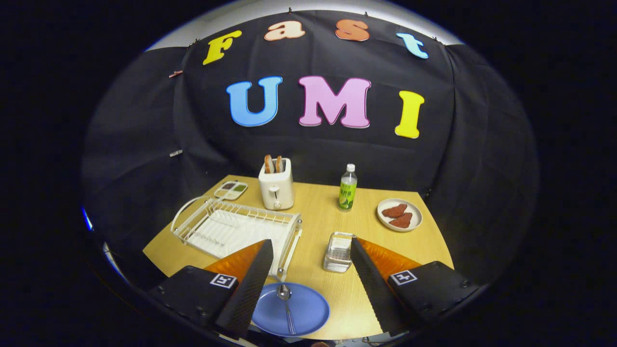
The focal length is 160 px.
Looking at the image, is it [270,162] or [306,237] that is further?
[270,162]

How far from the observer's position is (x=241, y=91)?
682 millimetres

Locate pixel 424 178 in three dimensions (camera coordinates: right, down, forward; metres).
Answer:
(0.704, -0.009, 0.813)

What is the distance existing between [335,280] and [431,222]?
0.477 metres

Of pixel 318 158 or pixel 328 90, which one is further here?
pixel 318 158

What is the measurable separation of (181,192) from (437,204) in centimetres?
176.9

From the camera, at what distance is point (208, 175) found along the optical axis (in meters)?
1.000

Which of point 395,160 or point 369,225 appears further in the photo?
point 395,160

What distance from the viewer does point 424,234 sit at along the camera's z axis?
444 mm

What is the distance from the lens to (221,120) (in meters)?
0.781

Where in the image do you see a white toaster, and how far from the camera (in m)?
(276, 187), 0.571 m

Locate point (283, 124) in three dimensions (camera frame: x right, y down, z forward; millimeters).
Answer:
(-151, -331, 763)

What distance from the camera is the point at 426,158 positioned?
749 mm

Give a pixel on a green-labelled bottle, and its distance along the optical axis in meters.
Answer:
[347,189], 0.571 meters

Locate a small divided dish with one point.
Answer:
(231, 190)

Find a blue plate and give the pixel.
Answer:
[301,313]

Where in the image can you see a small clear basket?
[338,251]

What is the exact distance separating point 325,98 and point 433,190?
3.079 ft

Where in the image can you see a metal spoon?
(285,296)

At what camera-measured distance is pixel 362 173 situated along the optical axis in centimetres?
84.6

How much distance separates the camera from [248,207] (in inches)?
20.78

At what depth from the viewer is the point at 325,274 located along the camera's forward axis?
0.352 metres

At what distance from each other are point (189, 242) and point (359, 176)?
88.6 cm
